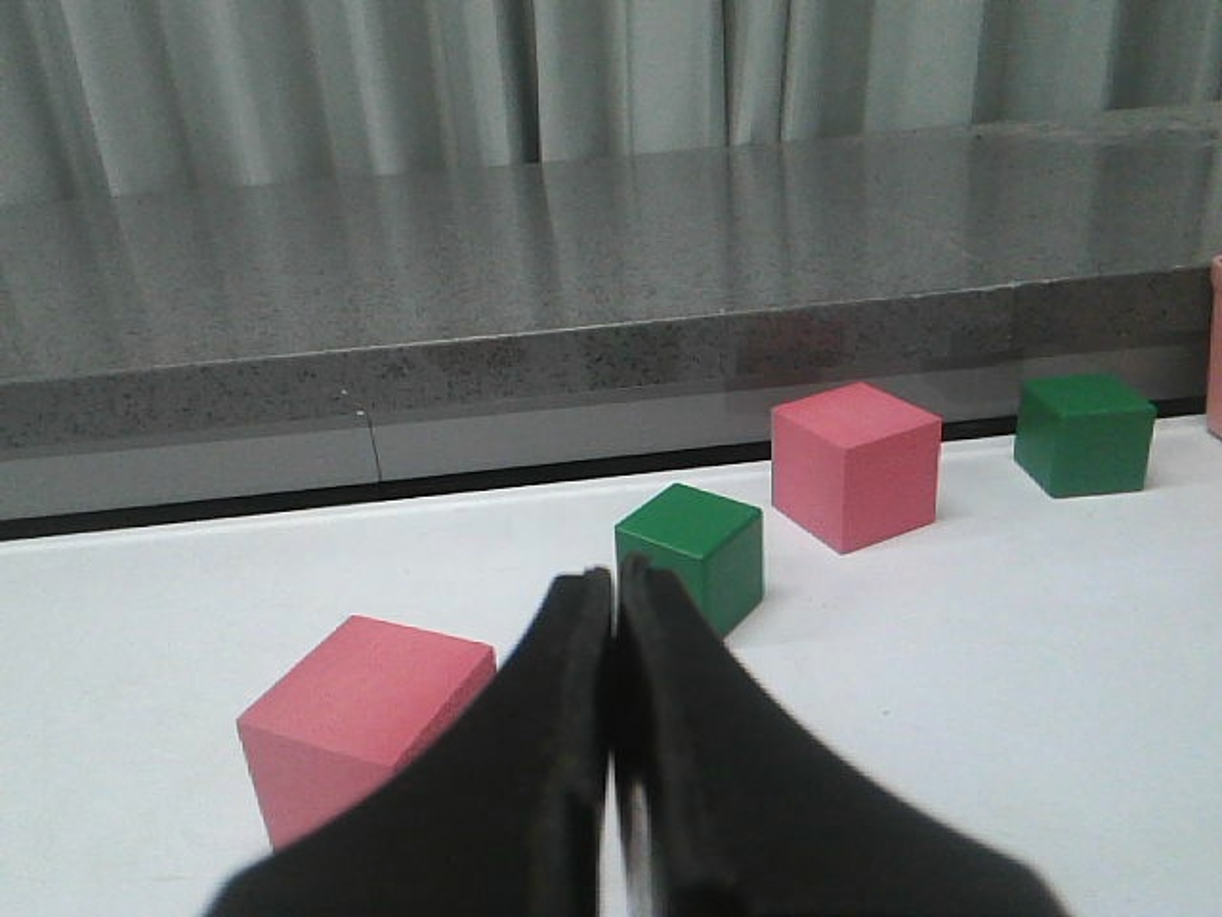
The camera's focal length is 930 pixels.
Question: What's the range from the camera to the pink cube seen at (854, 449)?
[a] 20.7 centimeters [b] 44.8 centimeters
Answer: [b] 44.8 centimeters

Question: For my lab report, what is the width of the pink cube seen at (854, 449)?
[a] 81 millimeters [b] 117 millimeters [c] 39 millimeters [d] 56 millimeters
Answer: [a] 81 millimeters

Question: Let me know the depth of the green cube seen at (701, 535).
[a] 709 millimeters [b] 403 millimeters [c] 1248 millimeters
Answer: [b] 403 millimeters

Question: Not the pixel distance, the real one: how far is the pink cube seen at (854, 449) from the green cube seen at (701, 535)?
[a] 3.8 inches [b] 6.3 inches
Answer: [a] 3.8 inches

